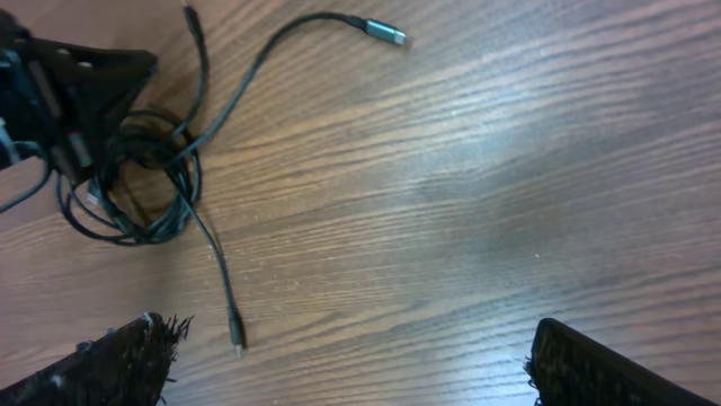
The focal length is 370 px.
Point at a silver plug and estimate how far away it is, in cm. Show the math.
Pixel: (388, 32)
Endpoints: (366, 25), (406, 40)
Size in pixels = √((406 − 366)² + (40 − 25)²) = 43 px
Physical size ≈ 3.2 cm
Depth = focal length × physical size / size in pixels = 370 × 3.2 / 43 = 27.5 cm
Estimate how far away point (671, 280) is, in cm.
22.4
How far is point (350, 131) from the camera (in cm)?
28.8
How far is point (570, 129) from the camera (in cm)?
23.4
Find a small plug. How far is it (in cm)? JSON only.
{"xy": [234, 332], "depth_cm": 35.5}
